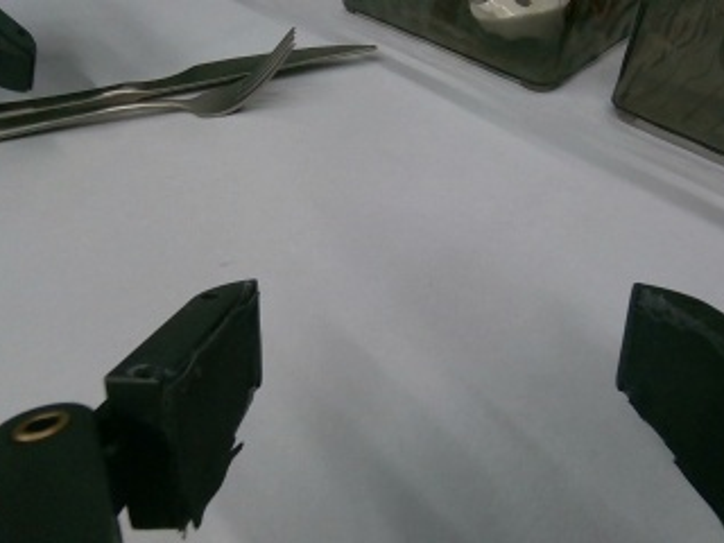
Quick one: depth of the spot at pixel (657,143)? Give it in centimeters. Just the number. 18.5
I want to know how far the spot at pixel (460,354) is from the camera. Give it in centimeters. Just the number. 14.1
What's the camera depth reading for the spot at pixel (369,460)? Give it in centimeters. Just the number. 12.6
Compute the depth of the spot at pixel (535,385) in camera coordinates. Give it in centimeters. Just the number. 13.1
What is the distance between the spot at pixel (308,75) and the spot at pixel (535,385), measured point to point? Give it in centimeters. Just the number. 19.0
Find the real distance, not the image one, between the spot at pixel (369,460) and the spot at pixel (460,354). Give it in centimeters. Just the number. 3.9
